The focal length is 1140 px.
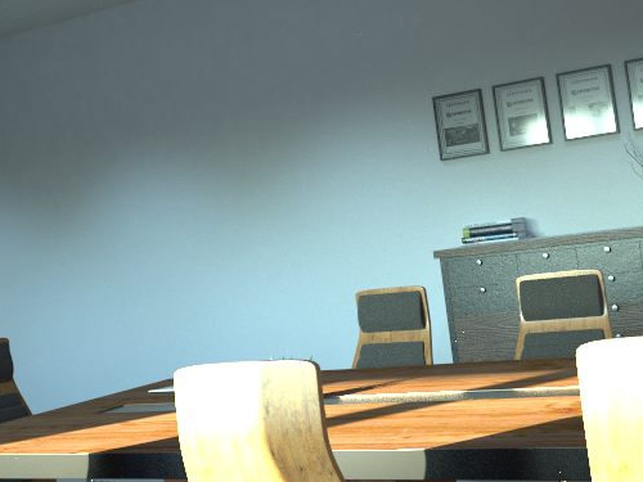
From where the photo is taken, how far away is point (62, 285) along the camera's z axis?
414 inches

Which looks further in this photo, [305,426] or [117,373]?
[117,373]

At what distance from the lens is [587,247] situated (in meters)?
7.39

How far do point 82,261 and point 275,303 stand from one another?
2087 millimetres

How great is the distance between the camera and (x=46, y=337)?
10.6 m

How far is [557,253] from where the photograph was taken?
7487 mm

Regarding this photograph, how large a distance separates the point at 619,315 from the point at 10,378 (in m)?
3.90

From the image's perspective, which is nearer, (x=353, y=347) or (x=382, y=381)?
(x=382, y=381)

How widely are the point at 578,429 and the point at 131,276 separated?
7.41 m

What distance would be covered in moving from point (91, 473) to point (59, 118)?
285 inches

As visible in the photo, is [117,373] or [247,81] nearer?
[247,81]

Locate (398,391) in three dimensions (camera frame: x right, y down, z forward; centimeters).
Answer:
(28, 55, 426)

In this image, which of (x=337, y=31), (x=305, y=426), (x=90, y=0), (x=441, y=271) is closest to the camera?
(x=305, y=426)

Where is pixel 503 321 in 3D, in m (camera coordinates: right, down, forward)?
(1.21, 0.54, 7.69)

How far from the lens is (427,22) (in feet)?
28.3

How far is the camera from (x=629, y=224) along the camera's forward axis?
799 centimetres

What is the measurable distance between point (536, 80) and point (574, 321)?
3465mm

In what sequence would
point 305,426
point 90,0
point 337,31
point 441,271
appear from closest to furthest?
point 305,426
point 441,271
point 337,31
point 90,0

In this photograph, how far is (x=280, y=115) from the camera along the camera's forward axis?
30.4 feet

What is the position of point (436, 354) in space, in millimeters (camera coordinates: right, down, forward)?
(868, 854, 8744)

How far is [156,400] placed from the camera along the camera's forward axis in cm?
485

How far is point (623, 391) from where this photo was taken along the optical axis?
2.23 meters

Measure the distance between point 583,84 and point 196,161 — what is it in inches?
133
